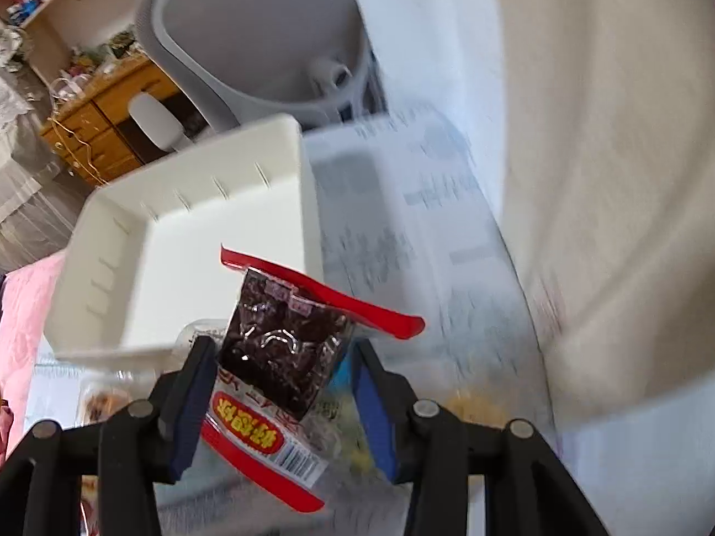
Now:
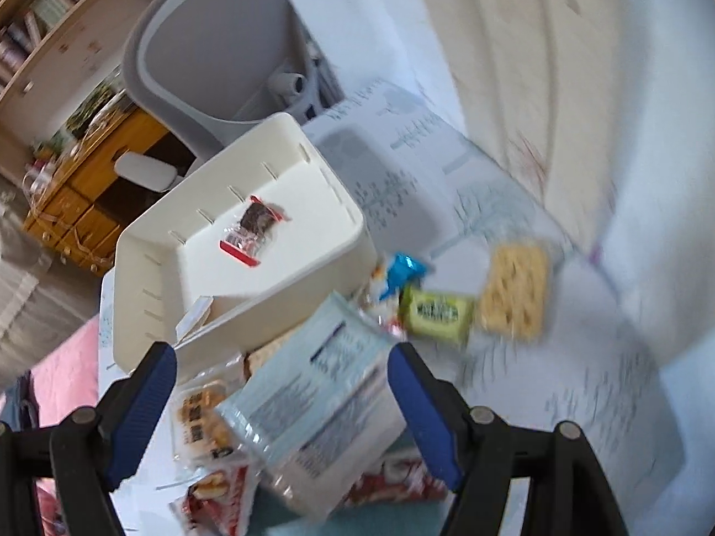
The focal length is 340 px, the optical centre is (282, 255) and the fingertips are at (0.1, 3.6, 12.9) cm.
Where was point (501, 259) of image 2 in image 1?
[456, 408]
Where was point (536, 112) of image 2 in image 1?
[587, 276]
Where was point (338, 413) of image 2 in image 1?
[204, 495]
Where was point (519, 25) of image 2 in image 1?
[632, 167]
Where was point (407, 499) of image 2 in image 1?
out of view
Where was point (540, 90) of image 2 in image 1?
[607, 259]
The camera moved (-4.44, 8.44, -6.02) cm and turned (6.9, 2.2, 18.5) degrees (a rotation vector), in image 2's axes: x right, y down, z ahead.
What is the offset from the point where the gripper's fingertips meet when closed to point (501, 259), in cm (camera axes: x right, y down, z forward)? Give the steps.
In image 1: (456, 408)
Lens distortion: too large to triangulate
Depth by eye ≈ 24.7 cm
Right of the camera ≈ 18.7 cm
Down from the camera ≈ 0.3 cm
Offset = (right, down, depth) − fingertips = (18.7, 0.3, 24.7) − (0.1, 3.6, 12.9) = (18.6, -3.3, 11.8) cm
Is that point where the fingertips would close? no
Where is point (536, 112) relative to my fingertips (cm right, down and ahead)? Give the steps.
In image 1: (587, 276)
Lens distortion: too large to triangulate
Depth by eye ≈ 18.7 cm
Right of the camera ≈ 19.4 cm
Down from the camera ≈ -11.0 cm
Offset = (right, down, depth) − fingertips = (19.4, -11.0, 18.7) − (0.1, 3.6, 12.9) = (19.3, -14.6, 5.8) cm
Is that point where the fingertips would close? no
